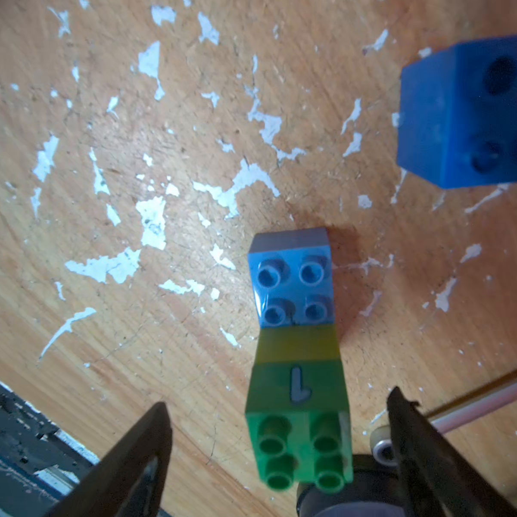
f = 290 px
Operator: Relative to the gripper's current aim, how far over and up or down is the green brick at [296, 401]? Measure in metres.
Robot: right by 0.004 meters, then up by 0.012 meters
